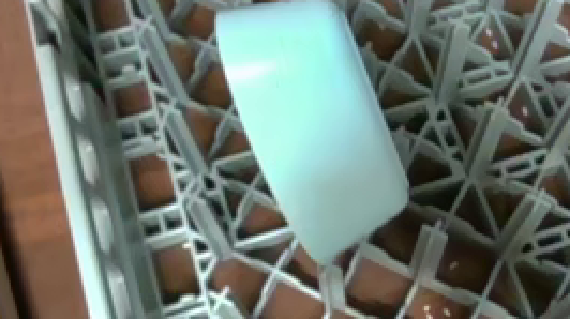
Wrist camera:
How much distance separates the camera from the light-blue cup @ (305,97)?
approx. 9.9in
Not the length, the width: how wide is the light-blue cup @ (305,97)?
approx. 2.0in
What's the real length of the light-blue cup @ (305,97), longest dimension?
approx. 4.0in
